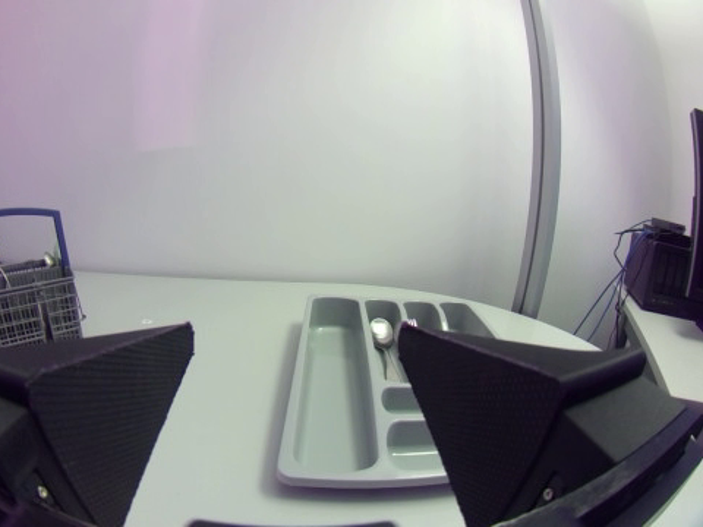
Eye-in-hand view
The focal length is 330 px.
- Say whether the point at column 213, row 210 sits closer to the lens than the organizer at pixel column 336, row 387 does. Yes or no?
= no
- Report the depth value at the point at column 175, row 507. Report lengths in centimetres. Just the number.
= 18.7
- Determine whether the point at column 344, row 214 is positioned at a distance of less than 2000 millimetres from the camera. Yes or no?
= yes
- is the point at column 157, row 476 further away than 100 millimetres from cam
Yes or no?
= yes
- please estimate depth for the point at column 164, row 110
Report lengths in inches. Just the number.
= 25.3
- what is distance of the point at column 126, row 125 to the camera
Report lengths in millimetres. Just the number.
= 629
